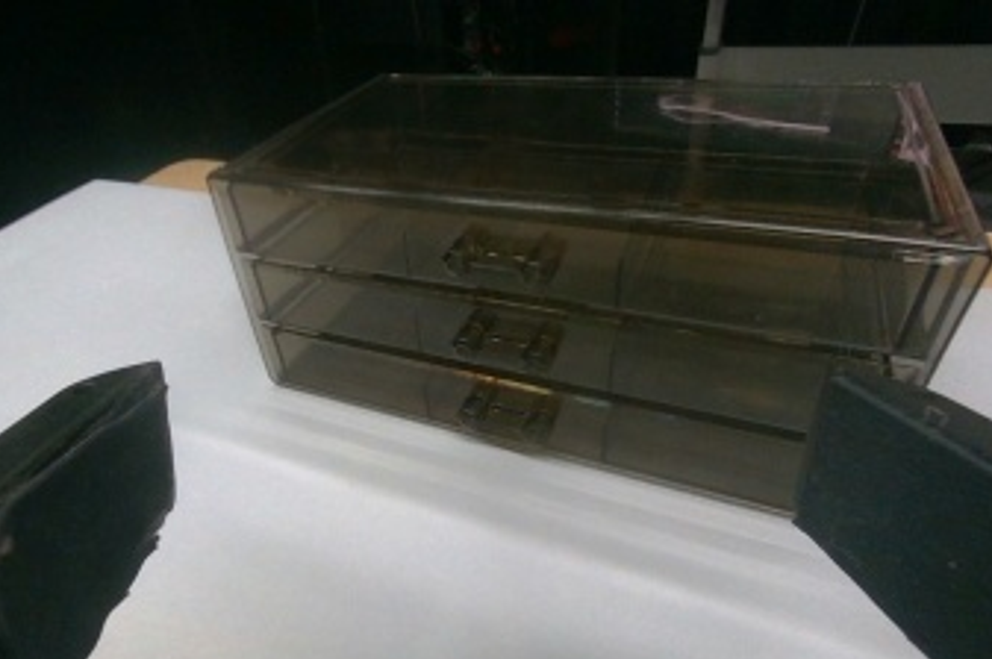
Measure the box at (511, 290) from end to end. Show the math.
Physical span ≈ 23.3 cm
Opposite edges: (243, 284), (970, 301)
Apparent span = sqrt((970 - 243)^2 + (301 - 284)^2) = 727 px
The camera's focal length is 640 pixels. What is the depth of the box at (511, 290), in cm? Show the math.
Distance from the camera = focal length * physical span / apparent span = 640 * 23.3 / 727 = 20.5 cm
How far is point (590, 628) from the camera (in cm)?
19.1
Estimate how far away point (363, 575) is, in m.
0.215
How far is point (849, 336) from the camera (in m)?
0.168
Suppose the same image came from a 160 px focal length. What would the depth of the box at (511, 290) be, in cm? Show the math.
Distance from the camera = focal length * physical span / apparent span = 160 * 23.3 / 727 = 5.1 cm
